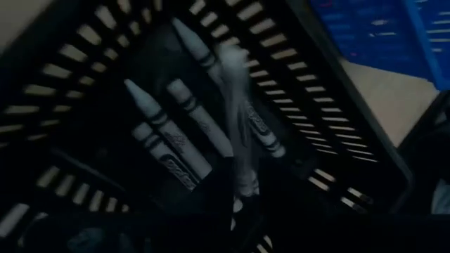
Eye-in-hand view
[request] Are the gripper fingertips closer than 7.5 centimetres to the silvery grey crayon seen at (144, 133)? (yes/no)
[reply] Yes.
